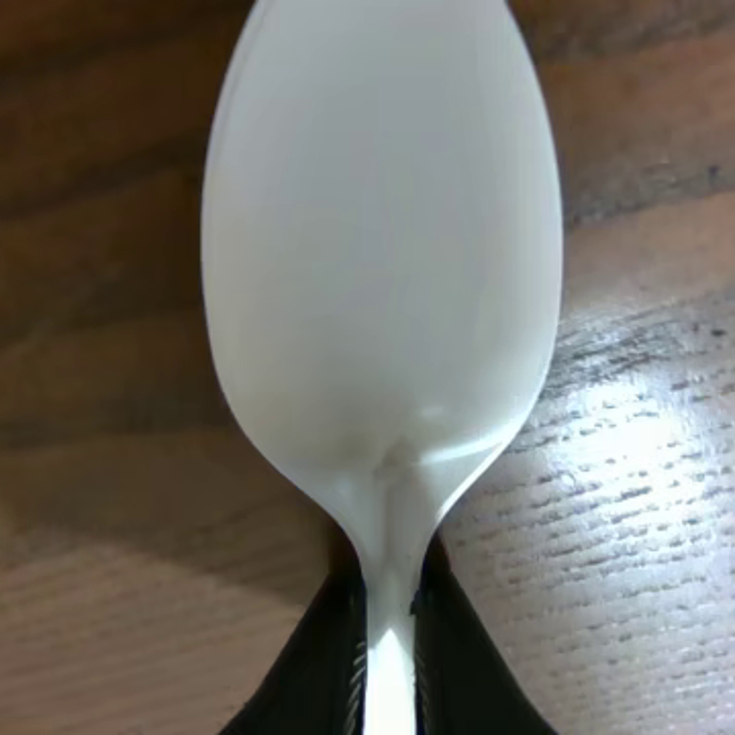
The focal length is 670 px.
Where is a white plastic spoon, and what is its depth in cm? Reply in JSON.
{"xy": [382, 243], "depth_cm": 6.7}
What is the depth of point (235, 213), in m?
0.067
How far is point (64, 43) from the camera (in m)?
0.062
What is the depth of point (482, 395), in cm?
7.5
